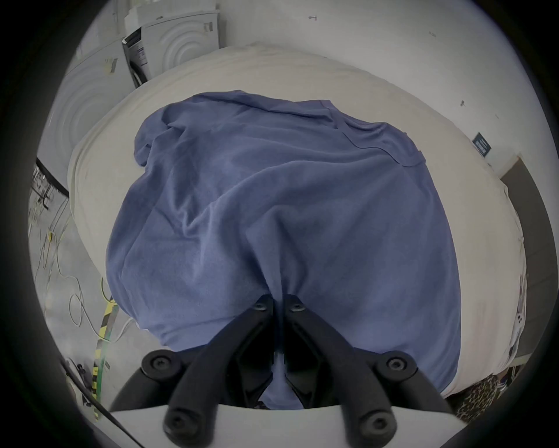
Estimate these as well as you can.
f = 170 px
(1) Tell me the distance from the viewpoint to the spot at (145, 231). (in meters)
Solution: approximately 0.123 meters
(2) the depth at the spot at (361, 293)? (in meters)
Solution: approximately 0.121 meters
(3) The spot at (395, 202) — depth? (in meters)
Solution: approximately 0.154 meters
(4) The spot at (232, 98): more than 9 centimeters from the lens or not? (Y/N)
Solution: Y
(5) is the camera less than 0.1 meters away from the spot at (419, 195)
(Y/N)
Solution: N
